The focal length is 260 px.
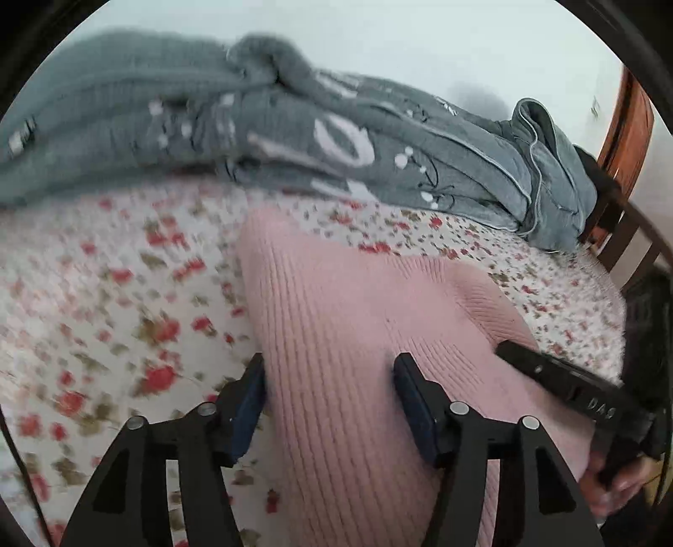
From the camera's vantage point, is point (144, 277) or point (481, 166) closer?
point (144, 277)

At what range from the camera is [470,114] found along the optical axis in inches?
22.06

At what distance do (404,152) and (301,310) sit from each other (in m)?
0.33

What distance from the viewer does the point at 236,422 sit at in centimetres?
7.1

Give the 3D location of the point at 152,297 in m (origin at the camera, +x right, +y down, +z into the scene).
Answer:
(-0.145, 0.004, 0.172)

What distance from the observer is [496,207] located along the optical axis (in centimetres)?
43.7

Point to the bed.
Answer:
(105, 303)

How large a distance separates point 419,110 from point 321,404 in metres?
0.49

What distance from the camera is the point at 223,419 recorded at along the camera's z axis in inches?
2.79

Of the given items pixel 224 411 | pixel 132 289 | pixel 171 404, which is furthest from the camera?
pixel 132 289

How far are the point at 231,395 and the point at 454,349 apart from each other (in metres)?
0.13

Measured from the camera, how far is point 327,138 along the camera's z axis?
0.30 m

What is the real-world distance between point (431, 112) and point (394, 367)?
19.46 inches

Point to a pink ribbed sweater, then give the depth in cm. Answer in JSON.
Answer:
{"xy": [358, 328], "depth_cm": 13.0}

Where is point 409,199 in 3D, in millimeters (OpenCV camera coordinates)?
(123, -147, 379)

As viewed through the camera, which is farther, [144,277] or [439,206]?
[439,206]

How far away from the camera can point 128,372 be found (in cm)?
12.5

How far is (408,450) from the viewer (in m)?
0.08

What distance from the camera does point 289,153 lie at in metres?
0.30
